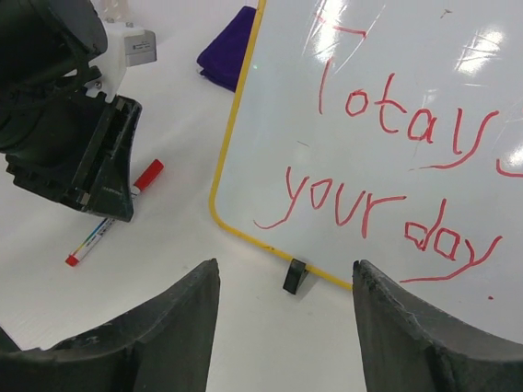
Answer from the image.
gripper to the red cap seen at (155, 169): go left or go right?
left
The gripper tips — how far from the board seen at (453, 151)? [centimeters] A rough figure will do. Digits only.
20
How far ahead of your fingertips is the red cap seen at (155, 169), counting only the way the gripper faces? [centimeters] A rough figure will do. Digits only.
24
